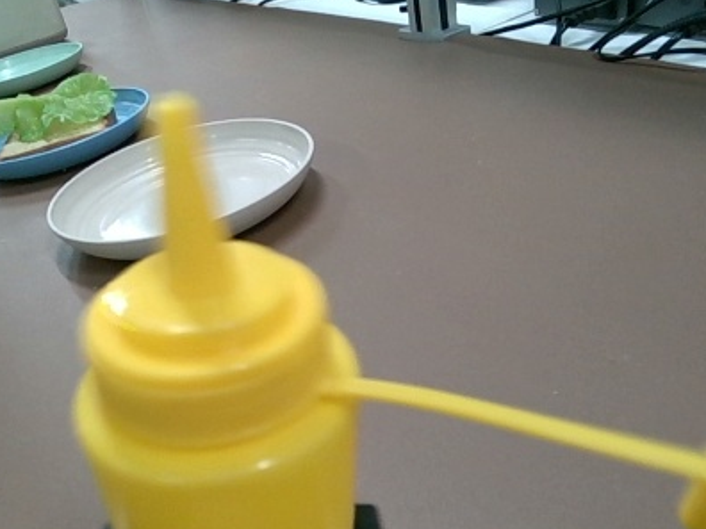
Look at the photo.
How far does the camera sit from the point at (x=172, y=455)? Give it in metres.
Roughly 0.090 m.
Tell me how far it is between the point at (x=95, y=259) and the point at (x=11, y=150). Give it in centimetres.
Roughly 25.8 cm.
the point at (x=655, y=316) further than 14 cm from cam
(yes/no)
Yes.
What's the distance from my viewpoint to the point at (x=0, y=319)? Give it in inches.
Roughly 16.3 in.
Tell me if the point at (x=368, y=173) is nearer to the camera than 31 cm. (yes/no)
No.
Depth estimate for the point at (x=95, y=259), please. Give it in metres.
Roughly 0.461 m.
